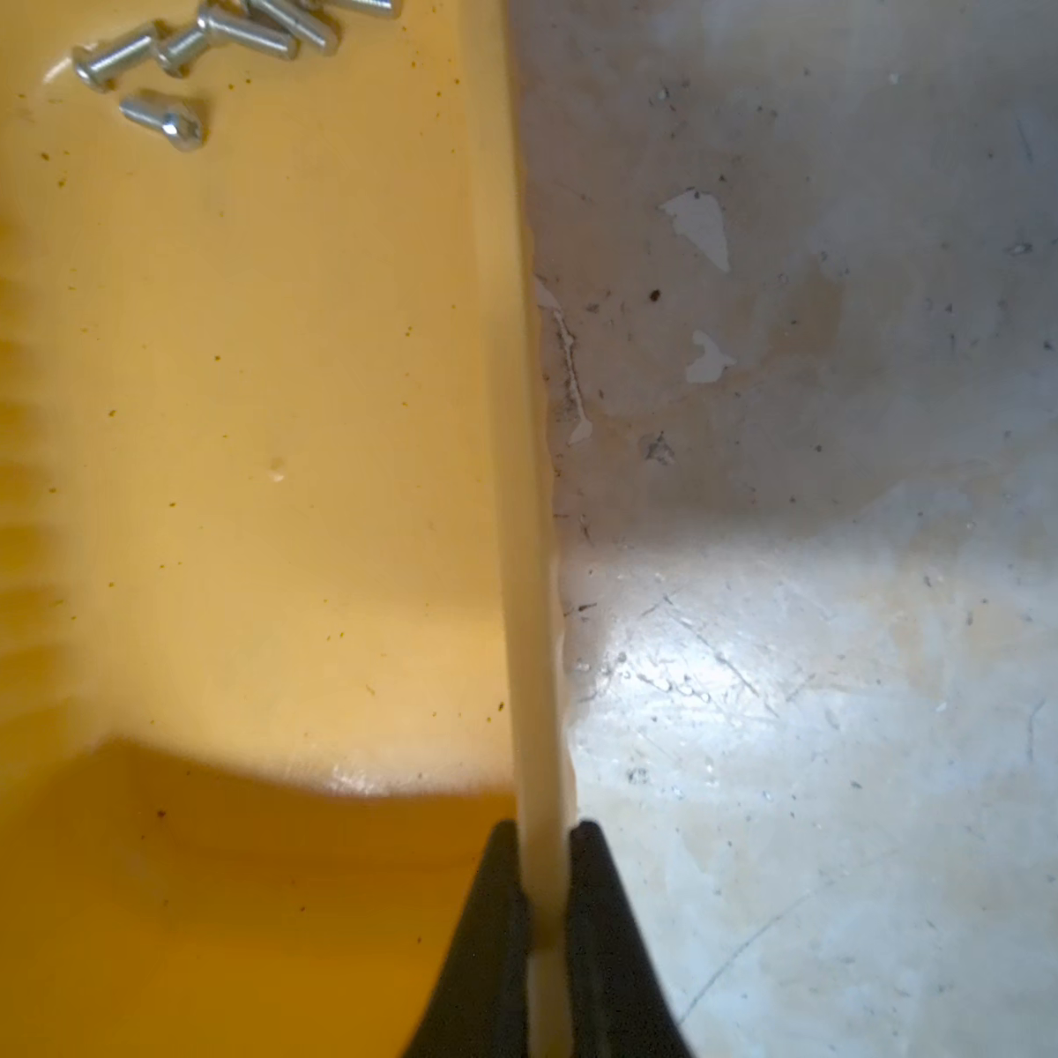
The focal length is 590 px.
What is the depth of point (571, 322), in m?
0.148
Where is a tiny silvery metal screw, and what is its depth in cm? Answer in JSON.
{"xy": [157, 112], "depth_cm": 14.9}
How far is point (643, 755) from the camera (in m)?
0.169
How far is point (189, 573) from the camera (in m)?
0.171
